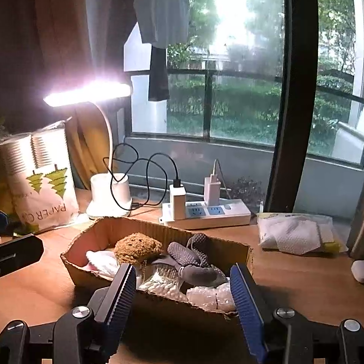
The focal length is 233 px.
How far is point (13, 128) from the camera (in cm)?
39.0
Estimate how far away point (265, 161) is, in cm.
59.5
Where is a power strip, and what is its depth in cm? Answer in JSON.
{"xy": [209, 215], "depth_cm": 48.8}
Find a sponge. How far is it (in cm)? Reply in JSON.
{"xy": [138, 247], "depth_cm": 33.3}
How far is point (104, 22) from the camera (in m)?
0.436
